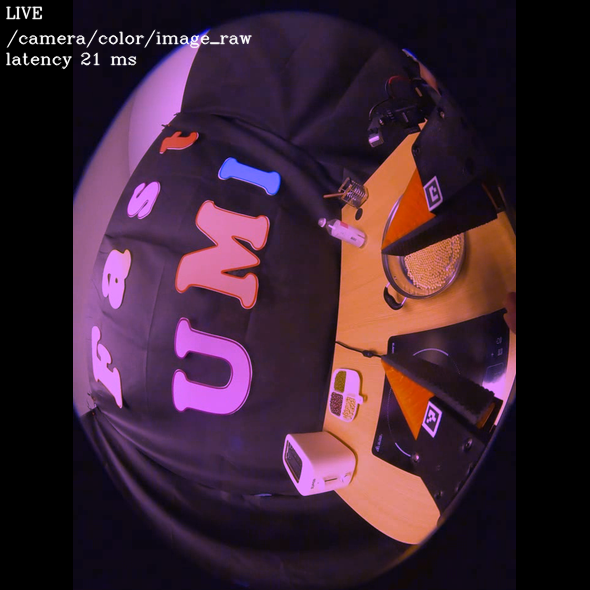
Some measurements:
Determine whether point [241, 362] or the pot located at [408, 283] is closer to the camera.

pot located at [408, 283]

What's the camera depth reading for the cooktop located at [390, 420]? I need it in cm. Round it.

29

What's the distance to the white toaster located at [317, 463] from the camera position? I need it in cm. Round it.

34

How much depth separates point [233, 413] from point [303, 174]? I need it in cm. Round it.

24

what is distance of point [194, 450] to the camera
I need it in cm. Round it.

44

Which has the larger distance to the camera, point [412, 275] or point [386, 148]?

point [386, 148]

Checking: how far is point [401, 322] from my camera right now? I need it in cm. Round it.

39

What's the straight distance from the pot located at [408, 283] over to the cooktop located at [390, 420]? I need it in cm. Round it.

29

